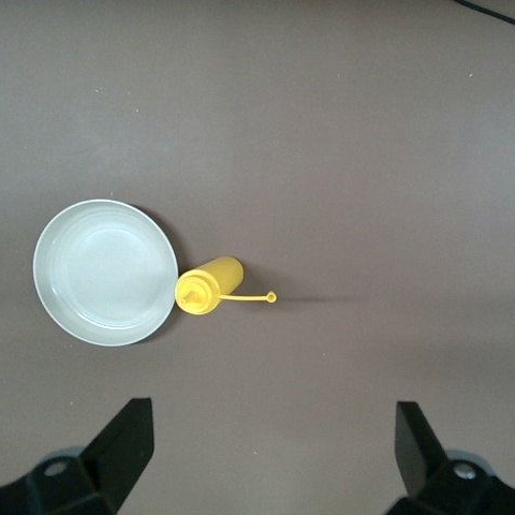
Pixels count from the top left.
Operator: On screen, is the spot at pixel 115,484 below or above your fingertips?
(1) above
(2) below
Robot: (2) below
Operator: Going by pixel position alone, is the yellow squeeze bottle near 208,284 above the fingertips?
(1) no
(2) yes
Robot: (2) yes
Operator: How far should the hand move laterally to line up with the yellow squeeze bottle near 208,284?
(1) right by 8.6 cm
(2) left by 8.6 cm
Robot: (2) left by 8.6 cm
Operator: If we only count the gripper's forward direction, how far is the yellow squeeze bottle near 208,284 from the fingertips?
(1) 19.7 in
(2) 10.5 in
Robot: (2) 10.5 in
